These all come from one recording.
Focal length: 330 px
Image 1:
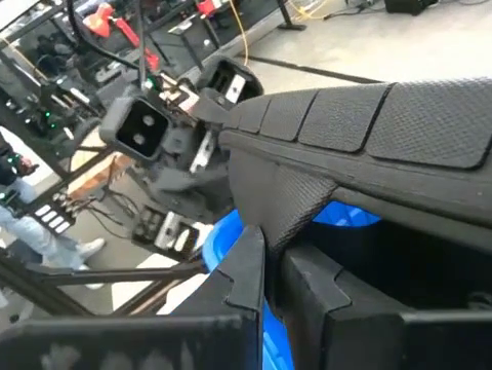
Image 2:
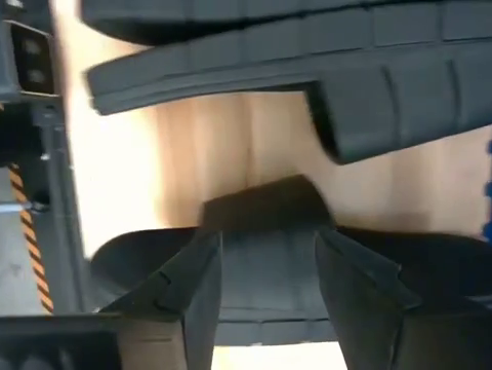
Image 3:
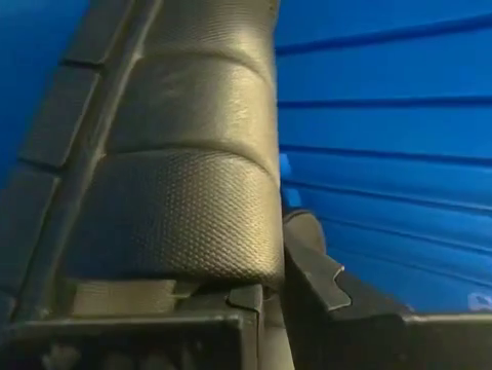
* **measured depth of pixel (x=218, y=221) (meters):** 0.07
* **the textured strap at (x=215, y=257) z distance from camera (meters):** 0.07
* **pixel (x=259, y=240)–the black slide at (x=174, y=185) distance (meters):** 0.02
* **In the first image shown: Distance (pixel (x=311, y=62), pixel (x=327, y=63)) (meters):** 0.24
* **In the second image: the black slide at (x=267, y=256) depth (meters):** 0.17
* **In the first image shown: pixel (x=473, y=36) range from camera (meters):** 2.49
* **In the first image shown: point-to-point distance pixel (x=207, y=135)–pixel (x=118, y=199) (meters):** 1.58
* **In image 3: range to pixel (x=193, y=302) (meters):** 0.06
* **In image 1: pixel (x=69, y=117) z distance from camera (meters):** 1.92
